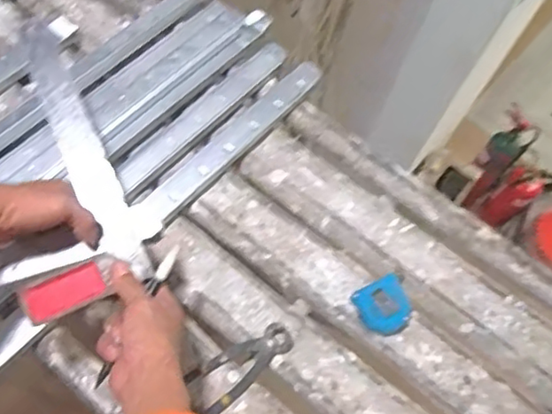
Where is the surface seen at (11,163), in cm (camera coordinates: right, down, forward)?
(-34.3, -5.6, 77.6)

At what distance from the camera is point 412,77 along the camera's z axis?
6.300ft

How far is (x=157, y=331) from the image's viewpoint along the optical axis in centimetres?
53.1

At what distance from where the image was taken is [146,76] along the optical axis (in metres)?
0.861

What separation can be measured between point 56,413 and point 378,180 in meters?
1.813

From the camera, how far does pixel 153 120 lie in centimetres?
85.3

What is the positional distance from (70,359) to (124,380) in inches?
8.49

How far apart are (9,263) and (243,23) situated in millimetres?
508

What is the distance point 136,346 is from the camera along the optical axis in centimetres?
52.7

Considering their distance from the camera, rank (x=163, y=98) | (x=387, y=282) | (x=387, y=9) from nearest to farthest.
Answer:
(x=387, y=282) < (x=163, y=98) < (x=387, y=9)

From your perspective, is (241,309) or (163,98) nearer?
(241,309)

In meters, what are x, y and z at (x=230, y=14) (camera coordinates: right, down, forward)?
(-0.070, -0.291, 0.926)

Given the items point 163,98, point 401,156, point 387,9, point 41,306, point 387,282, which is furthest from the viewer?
point 401,156

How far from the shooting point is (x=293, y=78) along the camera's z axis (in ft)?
2.932

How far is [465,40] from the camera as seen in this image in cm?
176.9

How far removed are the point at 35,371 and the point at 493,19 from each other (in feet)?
6.228

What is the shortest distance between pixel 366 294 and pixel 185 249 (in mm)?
228

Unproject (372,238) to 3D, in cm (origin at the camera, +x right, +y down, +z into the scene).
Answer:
(12.3, 4.0, 83.2)

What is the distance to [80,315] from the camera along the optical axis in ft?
2.406

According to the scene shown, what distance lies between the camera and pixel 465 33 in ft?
5.740

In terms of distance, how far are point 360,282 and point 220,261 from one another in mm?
178

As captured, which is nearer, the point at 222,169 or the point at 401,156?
the point at 222,169
